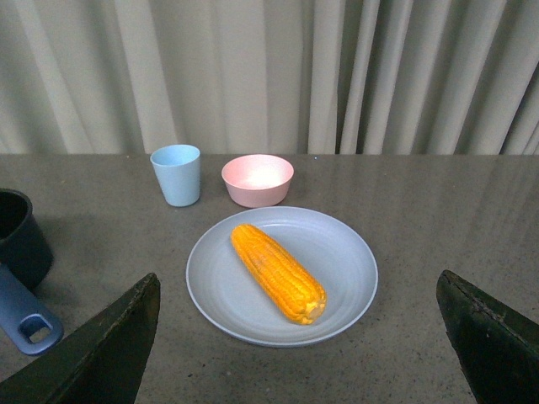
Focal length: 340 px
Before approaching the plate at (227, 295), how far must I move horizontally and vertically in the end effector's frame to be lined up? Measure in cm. left 5.8 cm, down 21.8 cm
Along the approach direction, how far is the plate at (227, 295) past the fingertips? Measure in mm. around 213 mm
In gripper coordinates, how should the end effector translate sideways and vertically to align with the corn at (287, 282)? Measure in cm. right 1.0 cm, down 17.7 cm
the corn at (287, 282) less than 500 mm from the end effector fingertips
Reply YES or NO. YES
